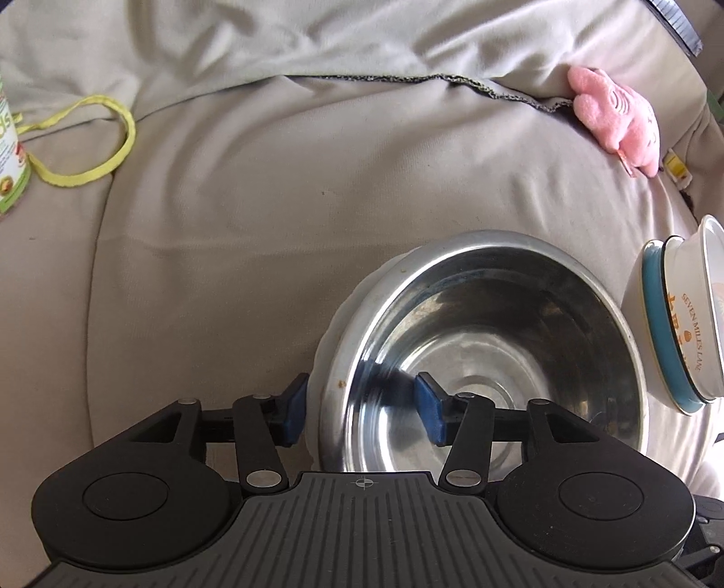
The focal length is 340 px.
Comparing the wrinkled beige sofa cushion @ (271, 225) with the point at (552, 338), the object at greater depth is the wrinkled beige sofa cushion @ (271, 225).
The depth of the point at (170, 294) is 18 centimeters.
In this image, the depth of the point at (547, 366) is roughly 16 centimeters.
